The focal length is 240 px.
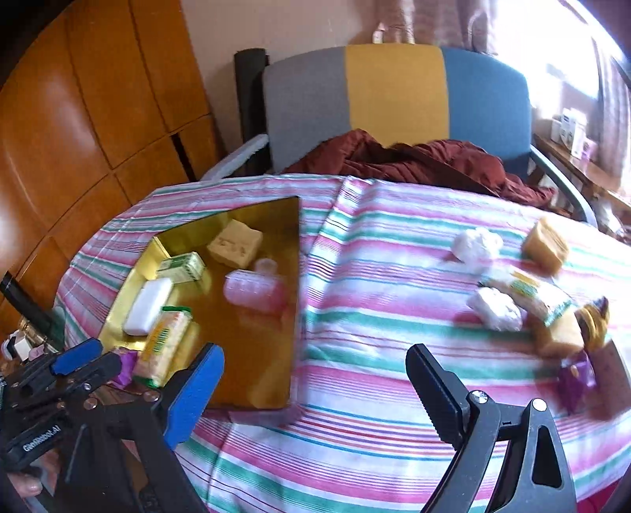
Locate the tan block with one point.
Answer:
(546, 245)

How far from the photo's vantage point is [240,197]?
47.9cm

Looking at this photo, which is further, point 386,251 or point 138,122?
point 138,122

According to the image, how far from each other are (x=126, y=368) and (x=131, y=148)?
3.392ft

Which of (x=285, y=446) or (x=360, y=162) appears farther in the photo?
(x=360, y=162)

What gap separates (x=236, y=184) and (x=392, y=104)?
0.641 meters

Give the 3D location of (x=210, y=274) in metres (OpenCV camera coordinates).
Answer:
(-0.152, -0.003, 0.332)

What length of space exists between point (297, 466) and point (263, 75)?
4.040 feet

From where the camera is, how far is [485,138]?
62.4 centimetres

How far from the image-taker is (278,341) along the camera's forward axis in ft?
0.785

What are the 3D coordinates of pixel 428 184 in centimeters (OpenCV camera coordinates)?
(24.9, -20.1, 46.3)

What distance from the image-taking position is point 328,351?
221 mm

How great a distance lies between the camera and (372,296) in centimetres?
25.6

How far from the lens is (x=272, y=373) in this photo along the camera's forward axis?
217mm

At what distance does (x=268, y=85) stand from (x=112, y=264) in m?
0.921

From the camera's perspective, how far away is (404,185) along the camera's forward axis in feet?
1.344

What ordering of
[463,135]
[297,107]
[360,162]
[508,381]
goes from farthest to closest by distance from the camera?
[297,107] > [463,135] > [360,162] > [508,381]

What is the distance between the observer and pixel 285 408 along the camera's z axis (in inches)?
5.69
